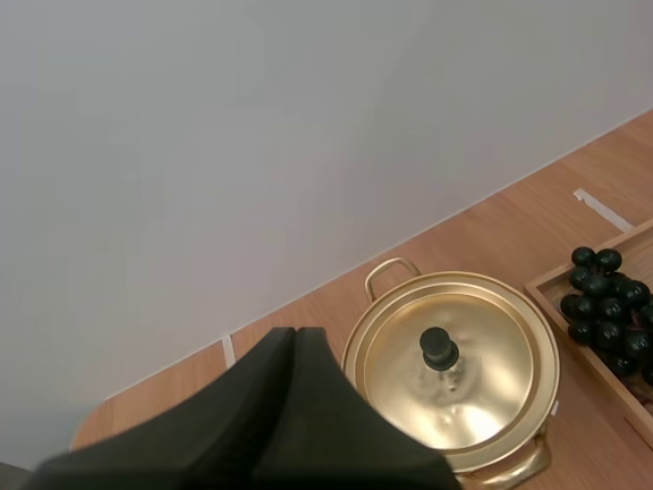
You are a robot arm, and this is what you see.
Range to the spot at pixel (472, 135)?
47.4 centimetres.
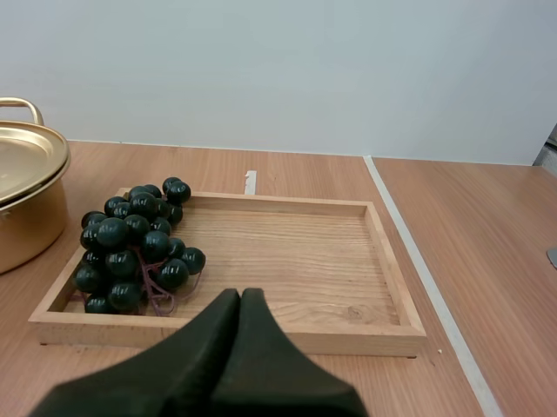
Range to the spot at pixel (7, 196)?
23.2 centimetres.
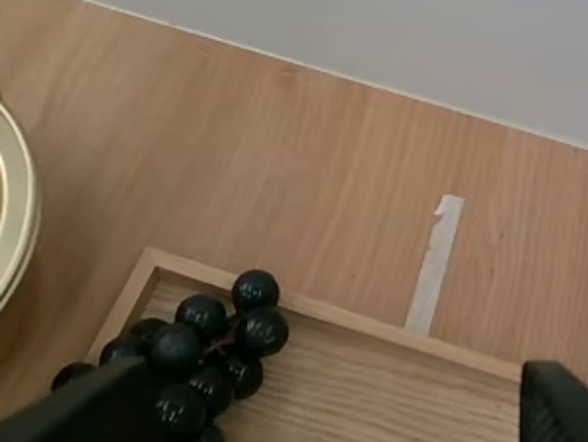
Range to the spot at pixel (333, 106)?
43.2 centimetres.
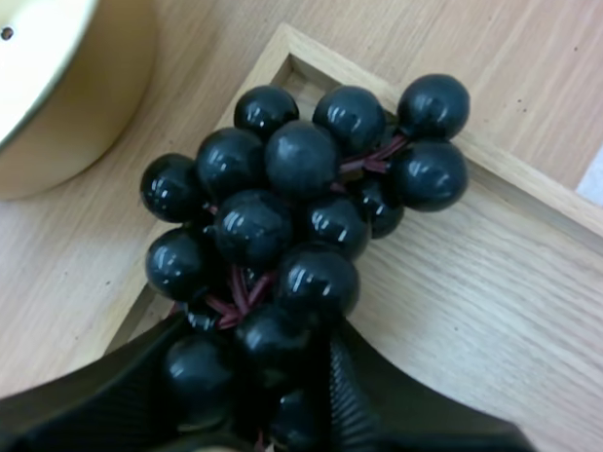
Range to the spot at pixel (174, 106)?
15.4 centimetres.
